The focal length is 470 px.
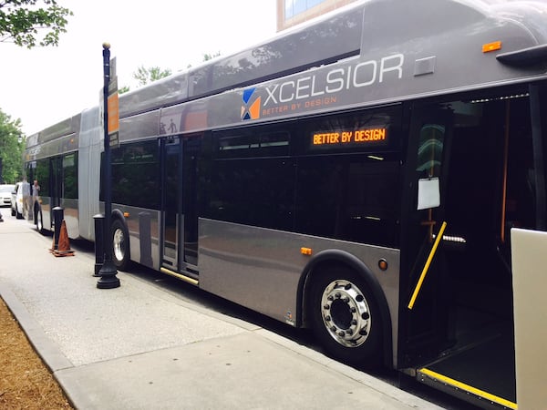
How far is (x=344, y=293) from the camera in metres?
4.44

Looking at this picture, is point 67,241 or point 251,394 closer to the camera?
point 251,394

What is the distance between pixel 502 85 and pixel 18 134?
70.0 m

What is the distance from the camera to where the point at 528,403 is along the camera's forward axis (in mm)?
2920

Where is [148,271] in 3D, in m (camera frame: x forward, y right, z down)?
(9.59, -2.53, 1.34)

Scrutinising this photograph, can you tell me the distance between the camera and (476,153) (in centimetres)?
570

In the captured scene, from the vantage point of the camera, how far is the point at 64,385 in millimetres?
3902

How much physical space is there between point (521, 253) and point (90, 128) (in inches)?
420

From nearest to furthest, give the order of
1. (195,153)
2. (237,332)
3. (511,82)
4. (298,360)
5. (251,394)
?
(511,82) → (251,394) → (298,360) → (237,332) → (195,153)

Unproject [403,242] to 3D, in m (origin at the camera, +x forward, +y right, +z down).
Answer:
(3.92, 1.07, 0.31)

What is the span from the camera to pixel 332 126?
15.1 feet

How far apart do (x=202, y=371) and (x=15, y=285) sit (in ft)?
16.7

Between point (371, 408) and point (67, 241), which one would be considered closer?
point (371, 408)

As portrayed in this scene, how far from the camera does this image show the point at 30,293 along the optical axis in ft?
23.9

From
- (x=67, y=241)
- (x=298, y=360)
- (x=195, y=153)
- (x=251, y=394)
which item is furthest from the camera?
(x=67, y=241)

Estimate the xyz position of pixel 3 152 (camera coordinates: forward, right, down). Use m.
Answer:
(62.47, -35.57, -6.90)

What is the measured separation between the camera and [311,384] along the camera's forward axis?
13.4 feet

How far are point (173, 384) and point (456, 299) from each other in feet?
11.3

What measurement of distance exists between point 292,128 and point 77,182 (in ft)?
28.2

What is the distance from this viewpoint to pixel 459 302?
573cm

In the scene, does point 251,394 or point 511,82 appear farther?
point 251,394

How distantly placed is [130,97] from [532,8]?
7.53m

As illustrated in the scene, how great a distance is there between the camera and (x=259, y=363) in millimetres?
4516
